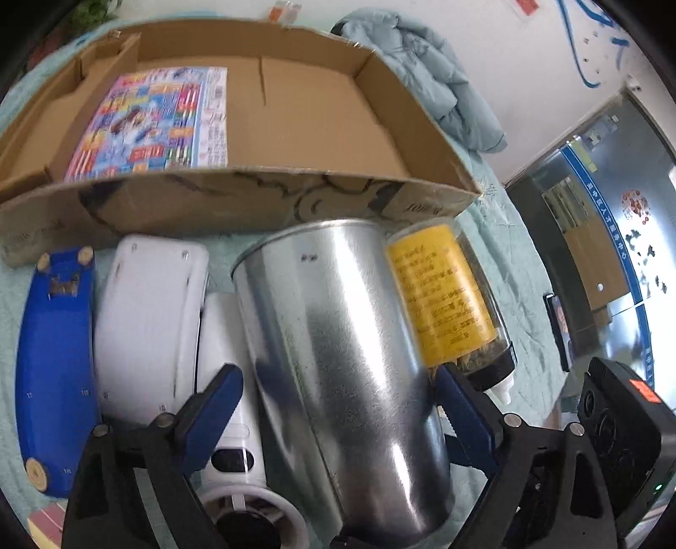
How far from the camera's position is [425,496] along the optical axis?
8.0 cm

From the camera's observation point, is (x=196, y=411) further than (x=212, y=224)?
No

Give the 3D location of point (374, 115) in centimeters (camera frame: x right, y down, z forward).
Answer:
(5.5, -26.9, 32.5)

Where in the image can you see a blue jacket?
(423, 72)

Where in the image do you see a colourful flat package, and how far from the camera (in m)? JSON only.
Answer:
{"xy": [156, 123], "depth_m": 0.133}

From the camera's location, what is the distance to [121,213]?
0.105 metres

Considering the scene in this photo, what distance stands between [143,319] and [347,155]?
24.9cm

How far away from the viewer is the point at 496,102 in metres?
0.995

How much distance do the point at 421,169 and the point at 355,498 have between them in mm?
323

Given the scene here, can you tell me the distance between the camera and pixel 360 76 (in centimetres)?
34.1

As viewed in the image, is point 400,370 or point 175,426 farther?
point 400,370

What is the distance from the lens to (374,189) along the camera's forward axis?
170mm

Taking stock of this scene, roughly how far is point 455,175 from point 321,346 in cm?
25.0

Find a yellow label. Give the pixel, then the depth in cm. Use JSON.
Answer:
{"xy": [444, 296], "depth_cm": 14.6}

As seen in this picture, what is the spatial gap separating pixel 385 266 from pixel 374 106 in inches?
13.93

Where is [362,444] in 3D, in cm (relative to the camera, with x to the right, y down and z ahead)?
(0.9, 5.6, 8.4)

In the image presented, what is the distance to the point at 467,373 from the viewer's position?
0.448ft

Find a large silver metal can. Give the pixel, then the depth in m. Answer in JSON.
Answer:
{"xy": [342, 372], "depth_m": 0.092}

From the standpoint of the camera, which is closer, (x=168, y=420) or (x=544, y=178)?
(x=168, y=420)

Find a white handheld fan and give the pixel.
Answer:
(237, 422)

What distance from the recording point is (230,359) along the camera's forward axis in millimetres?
130

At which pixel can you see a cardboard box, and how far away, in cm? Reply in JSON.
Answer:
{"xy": [254, 199], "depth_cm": 14.3}

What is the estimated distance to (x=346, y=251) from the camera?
0.105 metres
